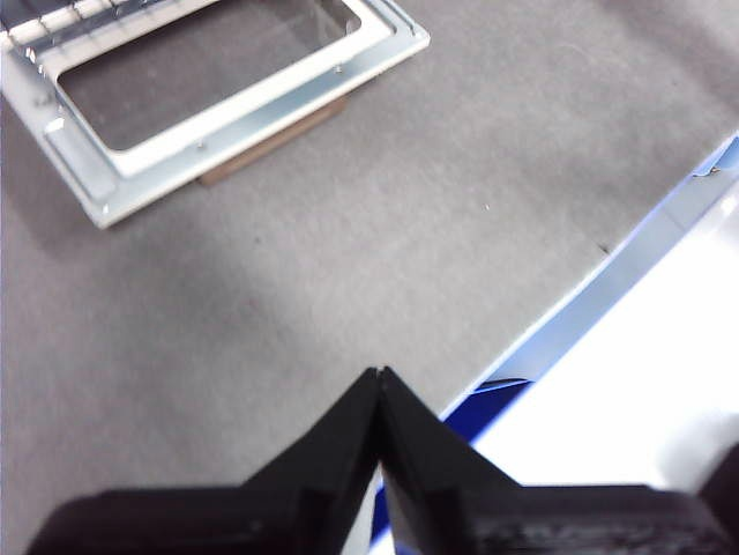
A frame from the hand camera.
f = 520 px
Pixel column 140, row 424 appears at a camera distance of 0.335 m.
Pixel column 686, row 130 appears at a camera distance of 0.485 m.
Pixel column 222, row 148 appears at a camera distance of 0.365 m.
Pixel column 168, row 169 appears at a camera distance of 0.353 m.
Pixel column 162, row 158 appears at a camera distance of 0.357 m.
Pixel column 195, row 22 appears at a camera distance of 0.459 m.
